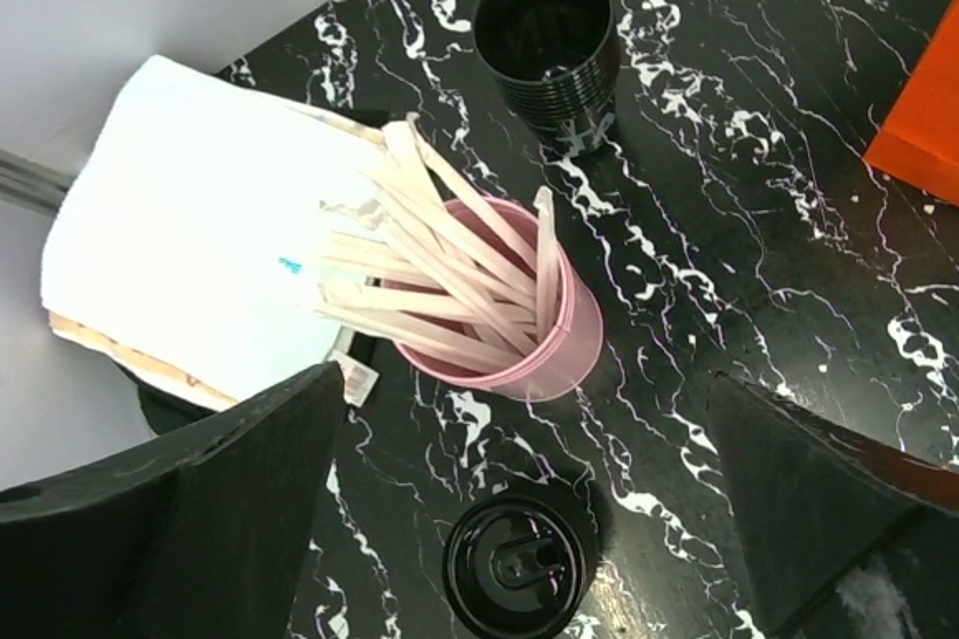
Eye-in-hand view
nearer the camera, the dark round lid at (517, 581) or the black paper coffee cup at (547, 37): the dark round lid
width of the dark round lid at (517, 581): 8.9 centimetres
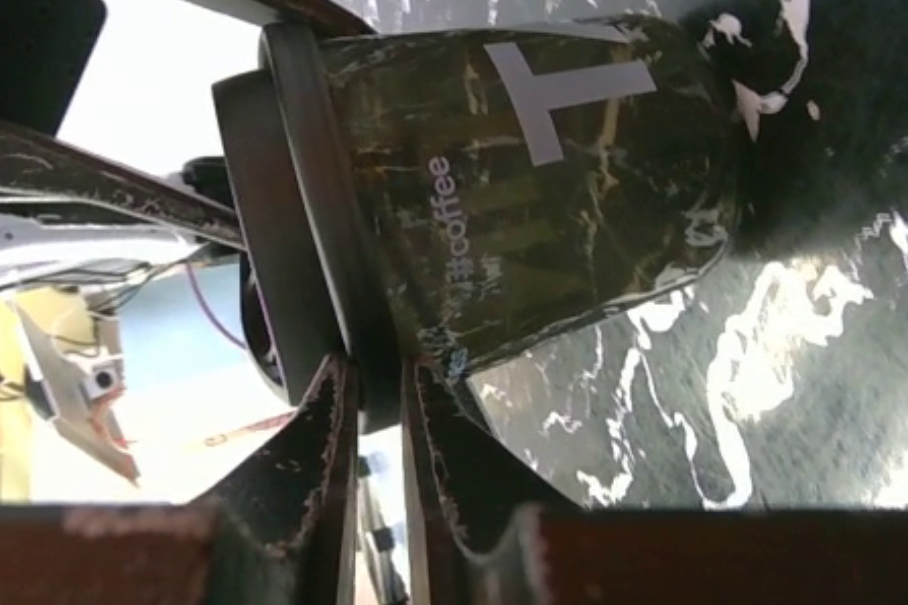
width of the lidless black cup at (510, 185): 6.5 centimetres
